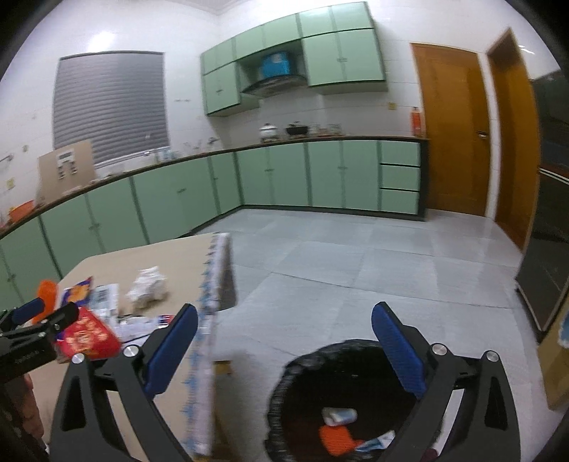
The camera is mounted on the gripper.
1. How far into the scene is pixel x=180, y=408, counting from the camera?
A) 0.60 m
B) 0.15 m
C) 0.30 m
B
2. Let me know whether pixel x=380, y=235 is farther from the camera than 0.9 m.
A) Yes
B) No
A
3. Which lies at a shorter distance from the camera: pixel x=152, y=95 or pixel x=446, y=331?
A) pixel x=446, y=331
B) pixel x=152, y=95
A
4. Estimate depth: pixel x=158, y=80.
A) 1.77 m
B) 3.76 m
C) 0.40 m
D) 0.84 m
A
5. What depth does the camera see pixel x=227, y=79 at?
A) 2.19 m
B) 1.03 m
C) 4.64 m
A
6. How far do you reckon pixel x=158, y=80 is from pixel x=446, y=331?
A) 3.42 m
B) 6.51 m
A
7. What's the z-distance of pixel x=242, y=71 from the camera?
A) 0.61 m
B) 1.16 m
C) 4.12 m
D) 2.18 m
D
